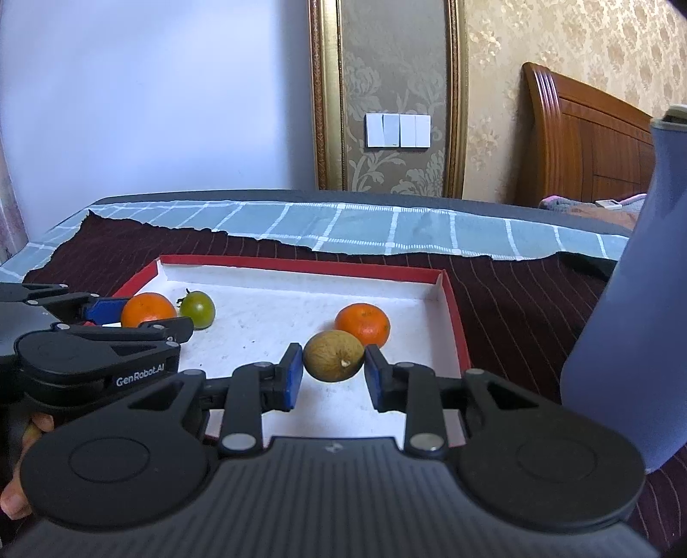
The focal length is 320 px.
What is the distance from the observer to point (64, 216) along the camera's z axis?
0.893 metres

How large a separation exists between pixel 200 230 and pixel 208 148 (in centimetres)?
51.6

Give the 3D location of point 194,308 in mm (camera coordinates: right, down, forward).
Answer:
(-124, 33, 267)

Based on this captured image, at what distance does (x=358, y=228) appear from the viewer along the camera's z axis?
46.2 cm

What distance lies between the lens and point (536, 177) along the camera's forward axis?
78.6 centimetres

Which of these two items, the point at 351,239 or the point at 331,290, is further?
the point at 351,239

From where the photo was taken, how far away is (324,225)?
0.476 meters

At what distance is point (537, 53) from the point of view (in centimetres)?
67.9

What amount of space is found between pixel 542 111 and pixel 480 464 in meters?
1.006

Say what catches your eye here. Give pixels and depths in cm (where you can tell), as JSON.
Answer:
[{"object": "tall blue-grey bottle", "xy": [623, 344]}, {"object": "small green tomato", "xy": [198, 310], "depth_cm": 26.8}, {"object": "brownish-yellow fruit", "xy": [334, 355], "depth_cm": 13.1}]

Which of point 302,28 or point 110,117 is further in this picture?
point 110,117

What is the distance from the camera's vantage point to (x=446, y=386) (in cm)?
8.6

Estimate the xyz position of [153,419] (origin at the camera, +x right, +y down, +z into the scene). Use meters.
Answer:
(-0.040, 0.033, 0.058)

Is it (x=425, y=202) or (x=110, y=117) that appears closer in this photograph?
(x=425, y=202)

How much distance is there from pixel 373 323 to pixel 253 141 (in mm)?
784

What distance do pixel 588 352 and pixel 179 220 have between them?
610 millimetres

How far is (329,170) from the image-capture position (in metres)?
0.799

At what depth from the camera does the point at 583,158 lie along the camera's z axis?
2.449 feet
